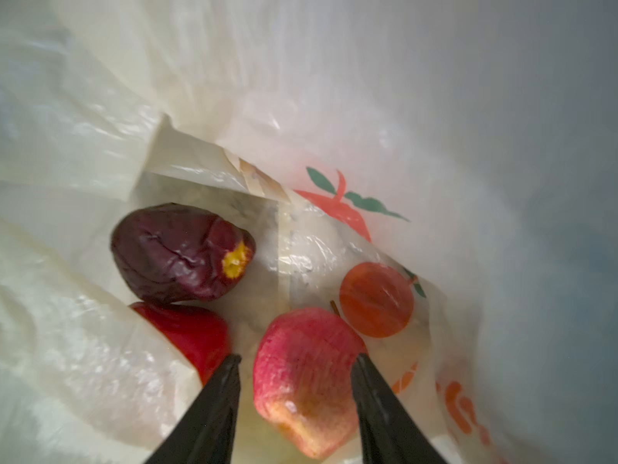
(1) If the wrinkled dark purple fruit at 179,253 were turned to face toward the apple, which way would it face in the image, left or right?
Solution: Right
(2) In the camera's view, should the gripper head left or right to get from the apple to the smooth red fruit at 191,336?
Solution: Left
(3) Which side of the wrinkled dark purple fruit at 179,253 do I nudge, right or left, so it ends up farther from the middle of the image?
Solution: Right
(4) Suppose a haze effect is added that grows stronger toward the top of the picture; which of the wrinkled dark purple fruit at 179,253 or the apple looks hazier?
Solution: The wrinkled dark purple fruit
